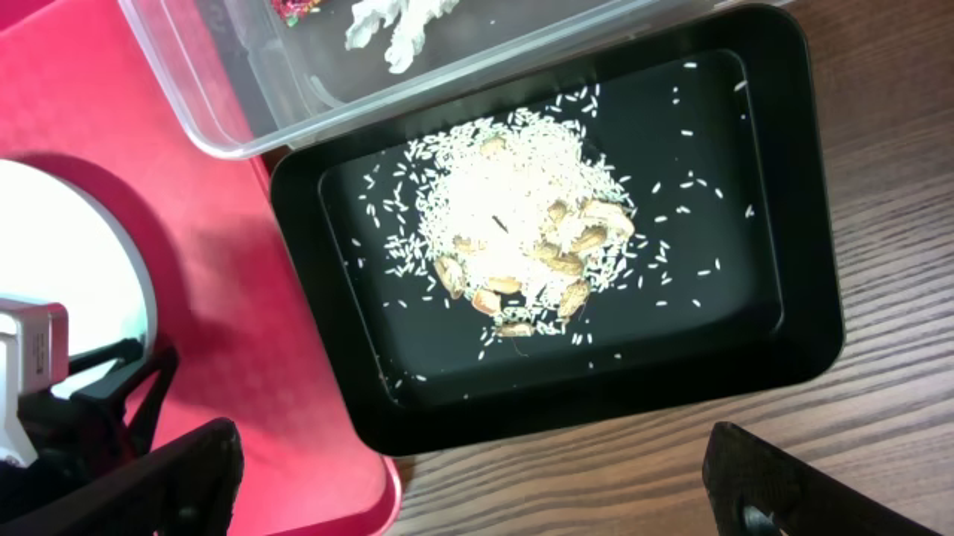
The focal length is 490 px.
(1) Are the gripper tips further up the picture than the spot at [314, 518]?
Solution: Yes
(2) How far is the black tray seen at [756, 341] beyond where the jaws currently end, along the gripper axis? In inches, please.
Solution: About 6.5 in
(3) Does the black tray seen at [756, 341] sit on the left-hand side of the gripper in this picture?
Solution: No
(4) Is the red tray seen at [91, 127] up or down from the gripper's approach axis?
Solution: Up
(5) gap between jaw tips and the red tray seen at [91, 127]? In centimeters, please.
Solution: About 34.1 cm
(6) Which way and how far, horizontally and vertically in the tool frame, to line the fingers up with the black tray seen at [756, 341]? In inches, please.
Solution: 6.5 in right, 3.3 in down
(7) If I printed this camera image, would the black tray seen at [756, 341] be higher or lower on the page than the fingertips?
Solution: Higher
